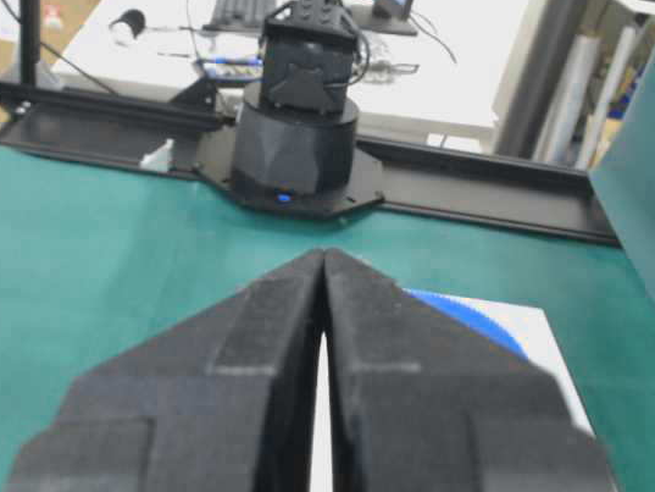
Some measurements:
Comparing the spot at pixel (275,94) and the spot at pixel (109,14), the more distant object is the spot at pixel (109,14).
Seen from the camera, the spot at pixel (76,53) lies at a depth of 112.0 cm.
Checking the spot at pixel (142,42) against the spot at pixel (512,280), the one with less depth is the spot at pixel (512,280).
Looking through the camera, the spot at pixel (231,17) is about 125.0 cm away.
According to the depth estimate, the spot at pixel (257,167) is 71.7 cm from the camera.
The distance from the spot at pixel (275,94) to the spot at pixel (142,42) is 59.1 cm.
